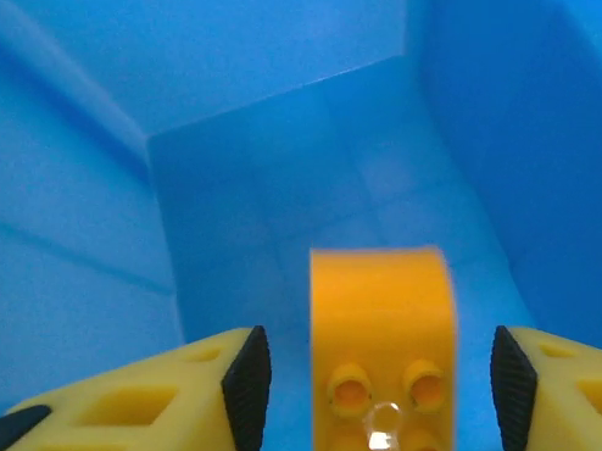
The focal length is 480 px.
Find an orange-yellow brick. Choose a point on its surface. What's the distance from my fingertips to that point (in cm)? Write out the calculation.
Where the fingertips would meet: at (380, 351), depth ~ 9.4 cm
Orange-yellow brick: at (382, 302), depth ~ 8.2 cm
Ahead = object depth - fingertip depth = 8.2 - 9.4 = -1.2 cm
Right of the fingertips ~ 0.0 cm
Down from the fingertips ~ -1.3 cm
Total distance = sqrt(ahead**2 + right**2 + down**2) = sqrt((-1.2)**2 + 0.0**2 + (-1.3)**2) = 1.8 cm
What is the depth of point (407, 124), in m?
0.214
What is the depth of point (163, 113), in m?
0.204
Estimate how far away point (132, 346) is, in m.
0.143
